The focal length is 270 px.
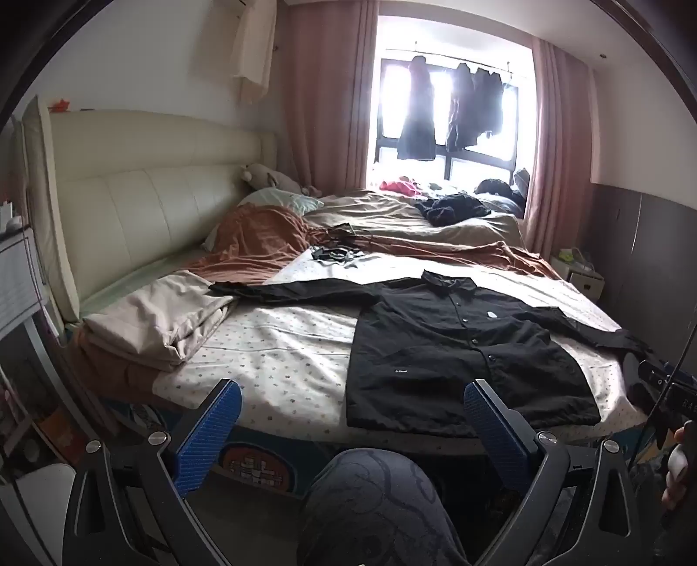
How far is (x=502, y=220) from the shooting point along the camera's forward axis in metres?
1.356

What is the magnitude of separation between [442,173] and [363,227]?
1786 mm

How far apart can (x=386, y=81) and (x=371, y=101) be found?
1.231m

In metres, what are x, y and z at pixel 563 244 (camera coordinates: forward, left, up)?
(1.491, -1.595, 0.433)

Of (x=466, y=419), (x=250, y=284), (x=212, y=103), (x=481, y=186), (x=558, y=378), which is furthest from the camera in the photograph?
(x=481, y=186)

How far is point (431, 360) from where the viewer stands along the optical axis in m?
0.424

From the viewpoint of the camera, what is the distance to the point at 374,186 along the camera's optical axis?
1.873 metres

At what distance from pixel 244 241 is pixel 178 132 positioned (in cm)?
61.4

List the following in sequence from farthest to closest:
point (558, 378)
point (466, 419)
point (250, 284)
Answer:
point (250, 284)
point (558, 378)
point (466, 419)

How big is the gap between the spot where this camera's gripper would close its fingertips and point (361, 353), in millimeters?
324

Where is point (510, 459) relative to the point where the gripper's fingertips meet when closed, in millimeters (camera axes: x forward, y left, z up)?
(-65, -54, -18)

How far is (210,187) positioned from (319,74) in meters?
1.200

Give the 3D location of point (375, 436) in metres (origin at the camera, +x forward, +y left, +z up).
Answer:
(0.316, -0.033, -0.175)

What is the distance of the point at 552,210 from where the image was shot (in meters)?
1.413

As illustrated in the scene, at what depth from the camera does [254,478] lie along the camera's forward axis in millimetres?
411

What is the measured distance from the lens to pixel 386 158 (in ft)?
8.154

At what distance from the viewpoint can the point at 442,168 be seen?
241.8 centimetres

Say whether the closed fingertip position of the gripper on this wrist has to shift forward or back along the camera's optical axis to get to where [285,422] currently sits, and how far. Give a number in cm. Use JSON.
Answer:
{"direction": "forward", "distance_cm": 19.2}

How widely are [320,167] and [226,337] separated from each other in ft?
5.319

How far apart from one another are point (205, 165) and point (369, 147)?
1121mm

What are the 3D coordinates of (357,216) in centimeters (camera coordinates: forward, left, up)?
(146.6, -4.2, 48.8)

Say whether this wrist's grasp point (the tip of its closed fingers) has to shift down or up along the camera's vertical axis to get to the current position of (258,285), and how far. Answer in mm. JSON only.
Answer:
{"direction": "up", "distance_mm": 76}

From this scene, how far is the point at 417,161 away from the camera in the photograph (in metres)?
2.224

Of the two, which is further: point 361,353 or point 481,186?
point 481,186

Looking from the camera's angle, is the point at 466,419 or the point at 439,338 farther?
the point at 439,338

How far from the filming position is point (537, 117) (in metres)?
1.223

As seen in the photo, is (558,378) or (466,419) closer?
(466,419)
